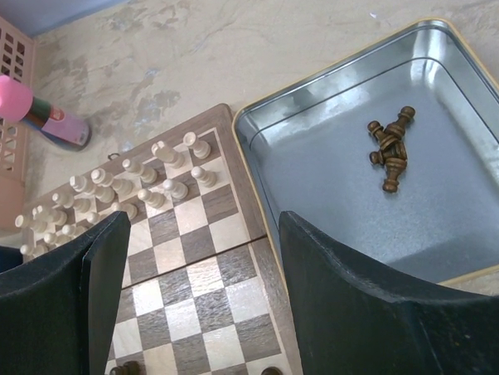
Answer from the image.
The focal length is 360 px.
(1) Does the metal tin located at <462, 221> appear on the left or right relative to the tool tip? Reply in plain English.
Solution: With the gripper as reference, the metal tin located at <462, 221> sits to the right.
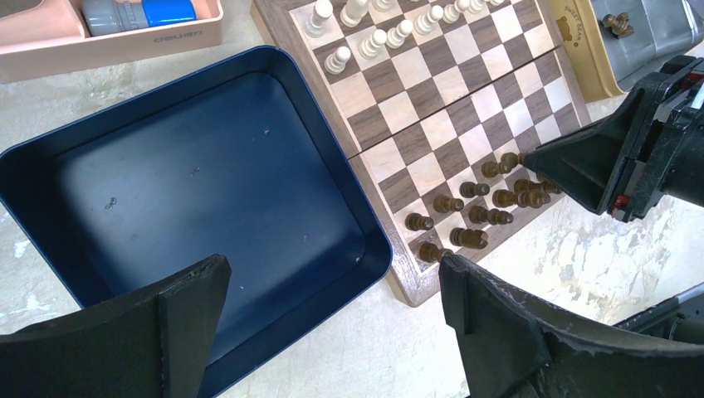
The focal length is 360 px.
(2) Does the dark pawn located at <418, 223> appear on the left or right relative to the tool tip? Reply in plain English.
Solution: With the gripper as reference, the dark pawn located at <418, 223> sits to the right.
